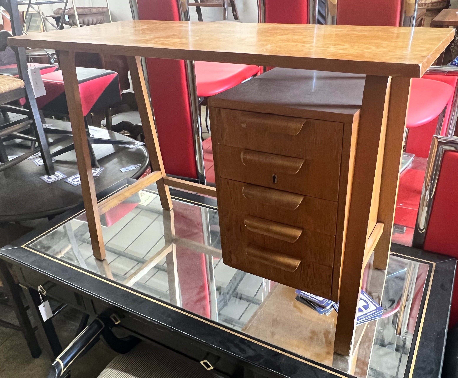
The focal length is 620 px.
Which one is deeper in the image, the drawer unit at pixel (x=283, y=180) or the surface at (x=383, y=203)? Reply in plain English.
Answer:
That's the surface at (x=383, y=203).
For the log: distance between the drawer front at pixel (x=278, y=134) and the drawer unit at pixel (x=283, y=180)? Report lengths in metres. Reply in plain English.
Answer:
roughly 0.12 m
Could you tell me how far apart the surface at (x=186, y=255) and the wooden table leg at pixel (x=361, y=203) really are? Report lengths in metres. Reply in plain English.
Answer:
About 0.89 m.
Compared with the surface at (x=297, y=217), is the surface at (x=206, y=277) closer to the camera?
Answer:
no
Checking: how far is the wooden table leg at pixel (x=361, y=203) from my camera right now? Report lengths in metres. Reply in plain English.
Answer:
I'd estimate 1.48 m.
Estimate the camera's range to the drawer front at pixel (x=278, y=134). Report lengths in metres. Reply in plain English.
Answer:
That's 1.49 m.
